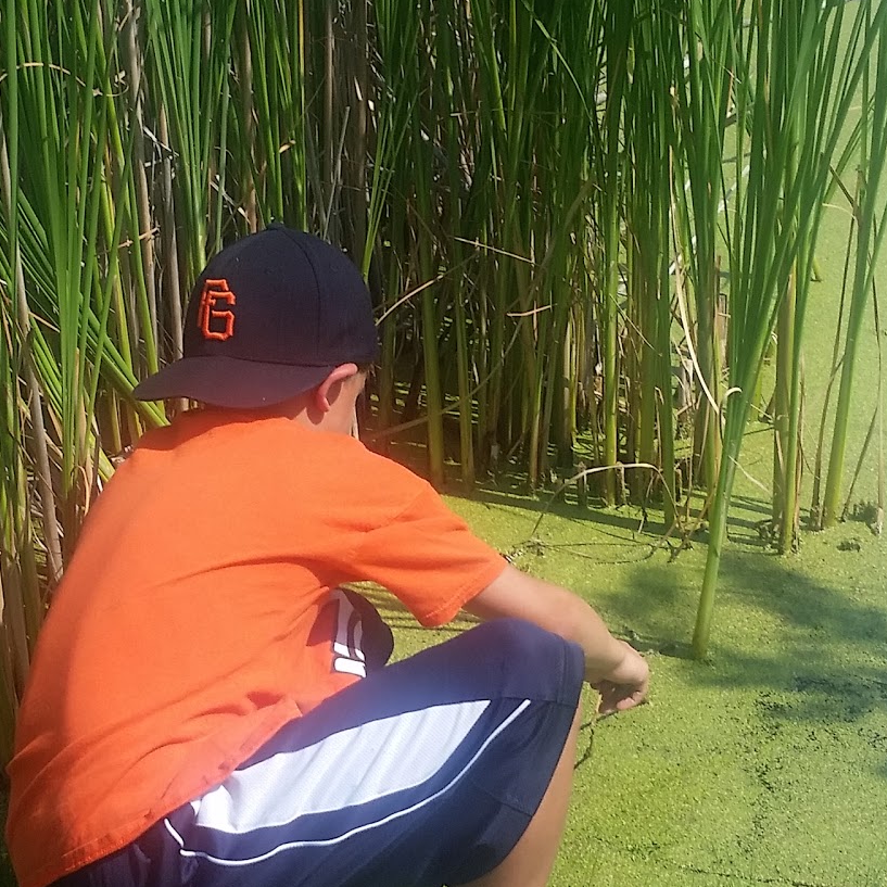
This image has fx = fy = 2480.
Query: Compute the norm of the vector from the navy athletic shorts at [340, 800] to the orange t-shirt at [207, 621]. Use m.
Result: 0.20
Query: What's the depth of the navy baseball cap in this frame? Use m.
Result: 2.33
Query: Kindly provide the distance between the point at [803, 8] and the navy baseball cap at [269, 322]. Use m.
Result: 0.85
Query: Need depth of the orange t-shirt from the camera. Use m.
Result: 2.24
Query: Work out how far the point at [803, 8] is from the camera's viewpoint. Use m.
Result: 2.82
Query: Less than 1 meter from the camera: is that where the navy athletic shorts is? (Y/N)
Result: N
